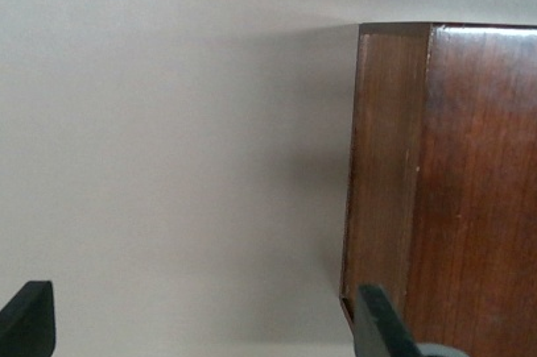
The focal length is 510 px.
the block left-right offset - 8.7 inches right.
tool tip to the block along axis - 9.5 inches.
